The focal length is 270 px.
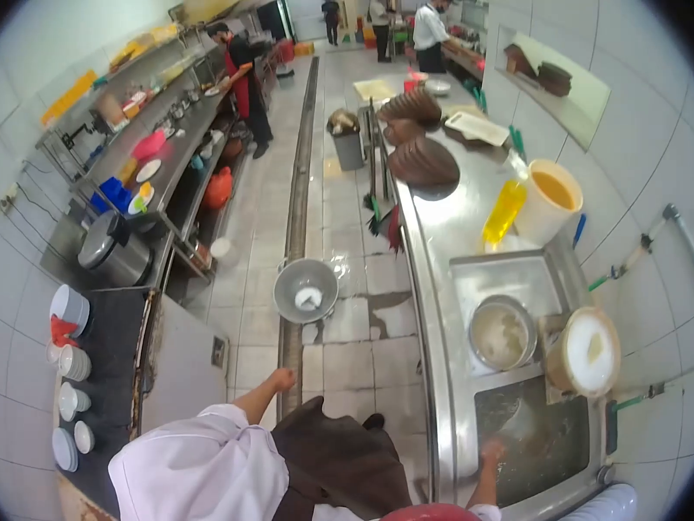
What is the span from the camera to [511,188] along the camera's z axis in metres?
0.685

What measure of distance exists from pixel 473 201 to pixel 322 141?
2.232m

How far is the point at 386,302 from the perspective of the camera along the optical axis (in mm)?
1719

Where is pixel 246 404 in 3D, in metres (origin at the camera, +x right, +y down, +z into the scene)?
(-0.212, 0.307, 0.482)

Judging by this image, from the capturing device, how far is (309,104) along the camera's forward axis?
3442mm

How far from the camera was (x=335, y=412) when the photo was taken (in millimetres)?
1344

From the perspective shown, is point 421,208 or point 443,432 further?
point 421,208

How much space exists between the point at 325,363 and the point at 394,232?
899 millimetres

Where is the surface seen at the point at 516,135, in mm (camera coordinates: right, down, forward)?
(875, -647, 1061)

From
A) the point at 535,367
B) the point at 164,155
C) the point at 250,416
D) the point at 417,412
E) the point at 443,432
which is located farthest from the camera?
the point at 164,155

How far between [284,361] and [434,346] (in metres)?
1.178

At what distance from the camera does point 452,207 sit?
38.20 inches

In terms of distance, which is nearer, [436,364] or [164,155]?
[436,364]

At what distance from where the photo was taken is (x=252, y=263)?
2053mm

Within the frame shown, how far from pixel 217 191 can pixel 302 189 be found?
2.604 feet

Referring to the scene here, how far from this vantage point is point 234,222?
225.7 centimetres

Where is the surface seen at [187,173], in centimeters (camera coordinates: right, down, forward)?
(-130.8, -74.0, 184.3)

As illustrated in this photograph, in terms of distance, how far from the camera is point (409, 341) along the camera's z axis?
156.0 cm

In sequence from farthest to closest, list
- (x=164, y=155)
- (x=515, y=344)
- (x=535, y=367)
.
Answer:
(x=164, y=155) → (x=515, y=344) → (x=535, y=367)

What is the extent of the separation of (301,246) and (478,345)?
5.224 ft

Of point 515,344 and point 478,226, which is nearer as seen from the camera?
point 515,344

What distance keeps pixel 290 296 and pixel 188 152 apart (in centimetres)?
130.8

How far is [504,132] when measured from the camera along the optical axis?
3.808 ft
